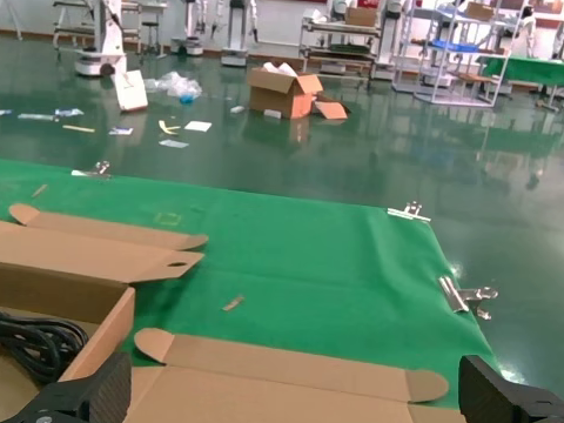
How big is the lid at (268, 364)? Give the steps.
Physical size: about 28.4 cm
Edges: (150, 347), (447, 391)
Apparent size = sqrt((447 - 150)^2 + (391 - 347)^2) = 300 px
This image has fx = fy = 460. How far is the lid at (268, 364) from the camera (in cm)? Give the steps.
Distance from the camera = focal length * physical size / apparent size = 460 * 28.4 / 300 = 43.5 cm
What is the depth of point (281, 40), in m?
6.666
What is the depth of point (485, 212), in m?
2.803
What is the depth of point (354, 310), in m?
0.540
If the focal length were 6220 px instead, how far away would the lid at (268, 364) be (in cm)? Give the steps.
Distance from the camera = focal length * physical size / apparent size = 6220 * 28.4 / 300 = 588.8 cm
